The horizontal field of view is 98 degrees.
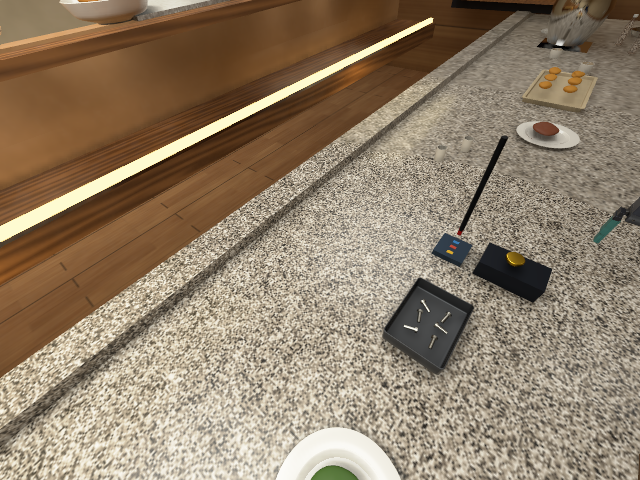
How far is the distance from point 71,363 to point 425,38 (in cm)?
314.3

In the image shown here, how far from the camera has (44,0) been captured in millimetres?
1758

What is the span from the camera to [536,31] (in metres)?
2.704

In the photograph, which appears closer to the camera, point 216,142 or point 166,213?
point 216,142

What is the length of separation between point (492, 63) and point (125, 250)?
3.328 m

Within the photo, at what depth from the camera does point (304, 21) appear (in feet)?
6.026

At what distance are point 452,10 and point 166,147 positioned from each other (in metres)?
4.722

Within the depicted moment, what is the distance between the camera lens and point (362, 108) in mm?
3849

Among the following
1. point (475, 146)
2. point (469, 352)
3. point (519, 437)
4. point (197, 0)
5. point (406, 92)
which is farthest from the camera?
point (406, 92)

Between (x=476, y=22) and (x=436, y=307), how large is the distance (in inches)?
187.52

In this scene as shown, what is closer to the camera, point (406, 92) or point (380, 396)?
point (380, 396)

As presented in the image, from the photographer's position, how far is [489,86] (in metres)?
1.902

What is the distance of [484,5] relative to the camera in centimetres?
324.2

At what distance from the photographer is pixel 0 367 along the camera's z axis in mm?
1714

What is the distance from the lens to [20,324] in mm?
1904

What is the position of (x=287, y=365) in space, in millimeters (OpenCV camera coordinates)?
(-88, 341, 755)

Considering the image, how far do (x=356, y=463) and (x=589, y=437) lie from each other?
0.522m

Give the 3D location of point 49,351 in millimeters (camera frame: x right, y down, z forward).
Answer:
(-745, 307, 765)

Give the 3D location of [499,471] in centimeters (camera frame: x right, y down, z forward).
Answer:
(38.0, 49.0, 58.8)

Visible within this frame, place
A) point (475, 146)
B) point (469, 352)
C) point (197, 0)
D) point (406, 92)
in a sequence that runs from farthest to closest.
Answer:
1. point (406, 92)
2. point (475, 146)
3. point (197, 0)
4. point (469, 352)

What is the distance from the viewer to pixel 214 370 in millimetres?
756

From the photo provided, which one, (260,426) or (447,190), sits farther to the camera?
(447,190)

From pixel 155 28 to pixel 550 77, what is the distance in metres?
2.194
